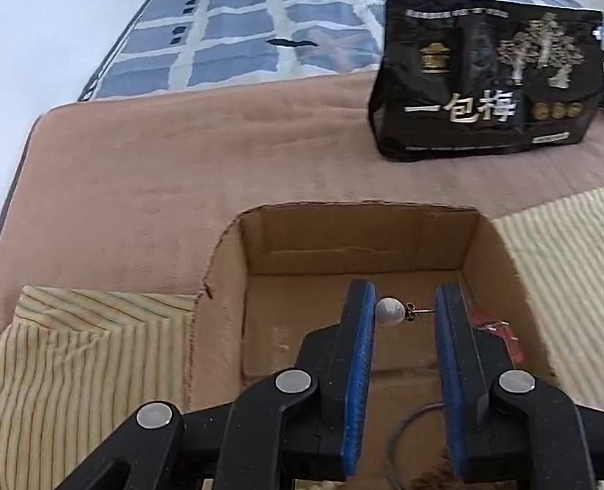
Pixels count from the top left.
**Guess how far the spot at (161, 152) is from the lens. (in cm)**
43.1

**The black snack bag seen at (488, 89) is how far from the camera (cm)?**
36.8

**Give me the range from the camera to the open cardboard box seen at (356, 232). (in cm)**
29.2

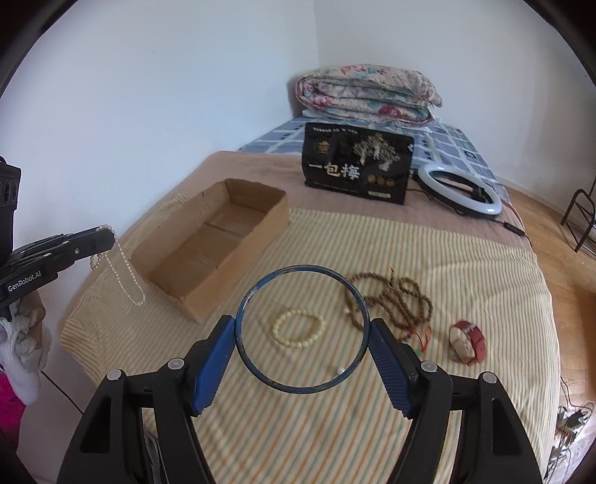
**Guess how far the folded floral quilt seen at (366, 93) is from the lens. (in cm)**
88.3

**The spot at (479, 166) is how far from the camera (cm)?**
65.5

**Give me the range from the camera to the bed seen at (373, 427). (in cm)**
18.8

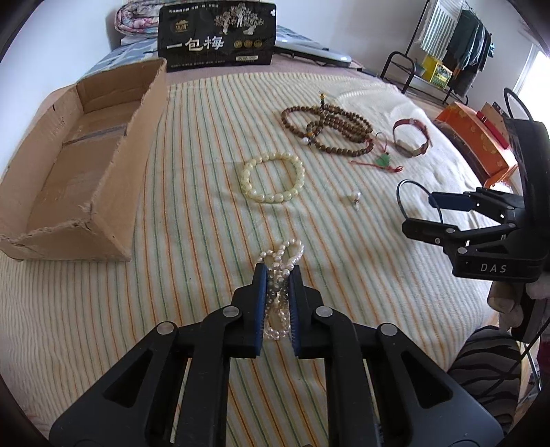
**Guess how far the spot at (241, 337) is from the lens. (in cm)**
6.5

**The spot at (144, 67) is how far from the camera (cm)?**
19.4

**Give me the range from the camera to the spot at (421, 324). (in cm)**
13.2

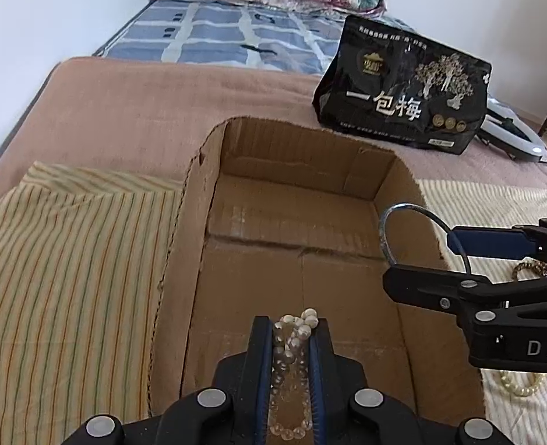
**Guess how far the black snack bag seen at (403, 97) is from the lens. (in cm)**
42.3

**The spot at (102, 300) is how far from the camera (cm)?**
22.1

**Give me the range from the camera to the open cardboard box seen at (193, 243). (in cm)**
23.6

